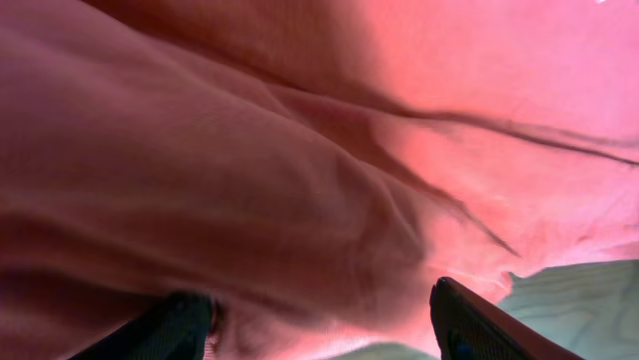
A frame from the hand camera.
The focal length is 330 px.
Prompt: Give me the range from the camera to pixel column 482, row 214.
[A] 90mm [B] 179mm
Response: B

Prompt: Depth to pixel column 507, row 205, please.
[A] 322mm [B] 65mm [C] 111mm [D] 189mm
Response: D

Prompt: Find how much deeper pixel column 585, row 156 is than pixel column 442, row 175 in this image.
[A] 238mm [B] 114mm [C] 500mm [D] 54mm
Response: D

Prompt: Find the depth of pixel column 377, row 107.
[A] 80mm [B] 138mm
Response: B

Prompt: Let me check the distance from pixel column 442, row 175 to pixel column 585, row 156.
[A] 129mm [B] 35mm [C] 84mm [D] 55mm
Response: A

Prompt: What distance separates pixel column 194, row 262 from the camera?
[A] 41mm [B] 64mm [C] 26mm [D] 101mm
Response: D

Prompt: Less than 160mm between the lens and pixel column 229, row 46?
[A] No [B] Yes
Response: B

